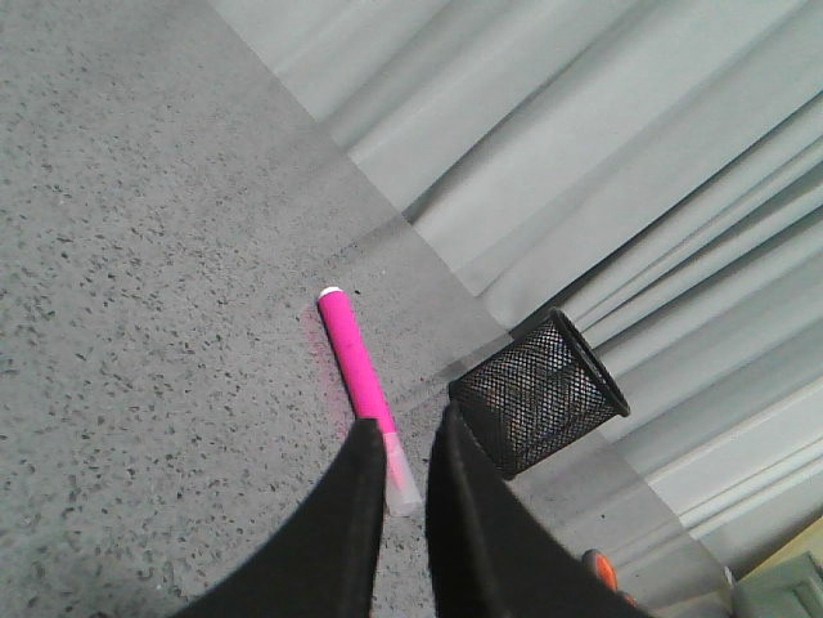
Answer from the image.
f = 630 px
Need the left-right offset of the pen wrt the fingertips. In centimeters, please. Round it. Answer in JSON. Positive means left. -> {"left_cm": 3}
Tell me how far into the scene the pen sits, measured from the camera. In centimeters, please. Round it. Answer in JSON. -> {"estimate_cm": 32}
